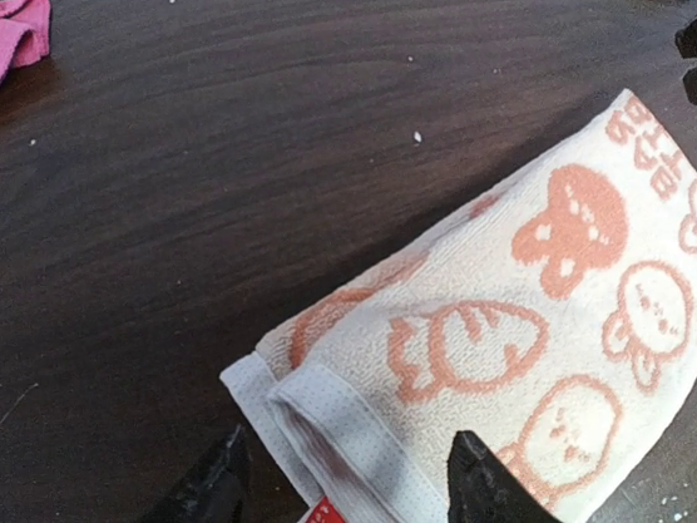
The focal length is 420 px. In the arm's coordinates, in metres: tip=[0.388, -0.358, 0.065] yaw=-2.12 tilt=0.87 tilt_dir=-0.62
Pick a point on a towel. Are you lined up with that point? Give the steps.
Towel: at (552, 321)
Spot straight below the gripper: (344, 450)
Gap right in the picture ≈ 0.079 m
Gap up in the picture ≈ 0.040 m
Picture right, in the arm's axes = (cos(yaw), sin(yaw)) = (cos(-2.12), sin(-2.12)) = (-0.522, -0.853)
Picture up, in the arm's axes = (-sin(yaw), cos(yaw)) = (0.853, -0.522)
Move = gap right * picture right + gap up * picture up = 0.079 * (-0.522, -0.853) + 0.040 * (0.853, -0.522) = (-0.007, -0.088) m
New position = tip + move = (0.388, -0.358) + (-0.007, -0.088) = (0.381, -0.446) m
Length of the move = sqrt((-0.007)^2 + (-0.088)^2) = 0.088 m
Lined up (within 0.02 m)? 0.088 >= 0.02, so no
